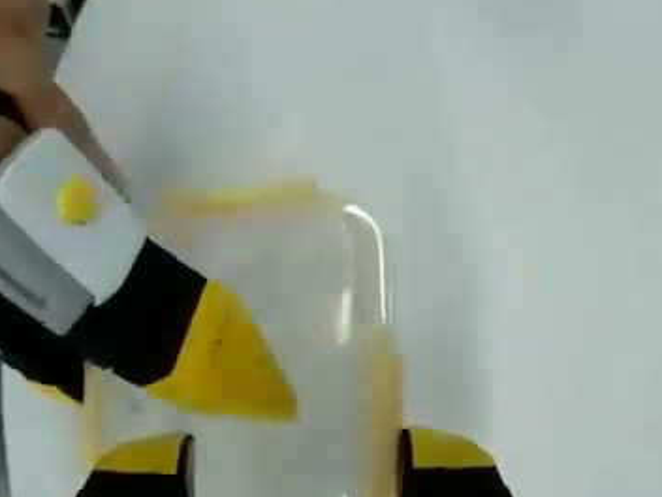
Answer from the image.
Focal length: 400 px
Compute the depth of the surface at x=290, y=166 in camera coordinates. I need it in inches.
8.8 in
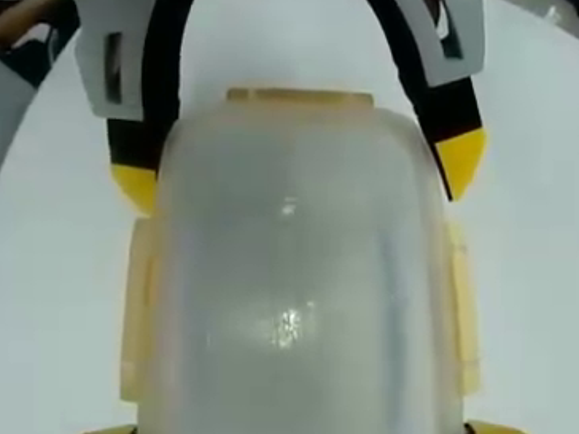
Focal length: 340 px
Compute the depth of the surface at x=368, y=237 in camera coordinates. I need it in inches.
4.7 in
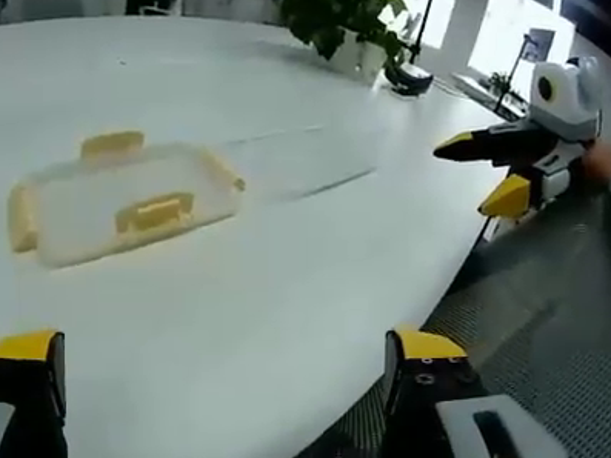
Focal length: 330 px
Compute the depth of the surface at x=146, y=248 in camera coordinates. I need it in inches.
8.5 in
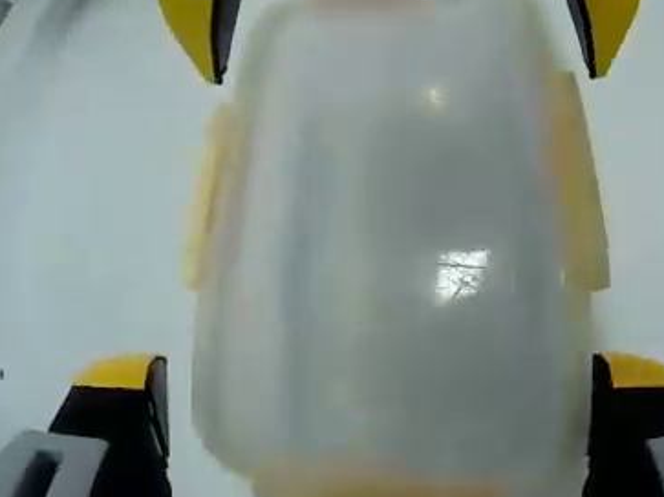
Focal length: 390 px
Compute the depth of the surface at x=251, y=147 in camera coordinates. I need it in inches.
8.3 in
